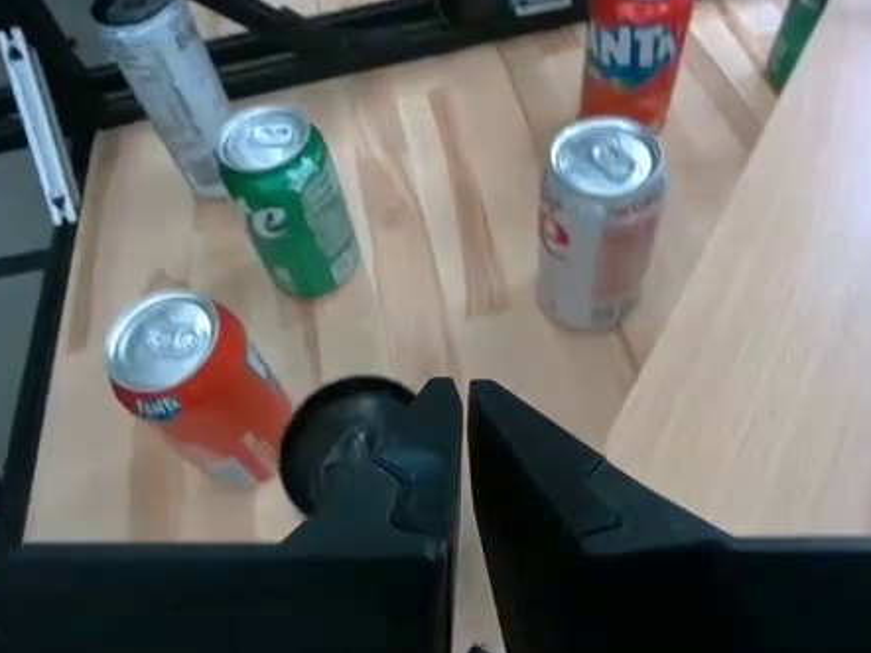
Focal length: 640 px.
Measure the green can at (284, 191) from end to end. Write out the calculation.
Physical span ≈ 12.7 cm
Edges: (255, 107), (321, 295)
Span in the image = √((321 - 255)² + (295 - 107)²) = 199 px
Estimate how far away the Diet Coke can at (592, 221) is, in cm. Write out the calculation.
Physical span ≈ 5.9 cm
Edges: (540, 211), (654, 234)
Span in the image = √((654 - 540)² + (234 - 211)²) = 116 px
Depth = focal length × physical span / span in the image = 640 × 5.9 / 116 = 32.6 cm
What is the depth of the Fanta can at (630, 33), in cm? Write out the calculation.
Physical span ≈ 6.0 cm
Edges: (590, 25), (682, 45)
Span in the image = √((682 - 590)² + (45 - 25)²) = 94 px
Depth = focal length × physical span / span in the image = 640 × 6.0 / 94 = 40.9 cm
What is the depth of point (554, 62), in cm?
55.3
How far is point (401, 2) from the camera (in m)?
0.600
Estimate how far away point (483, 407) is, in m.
0.093
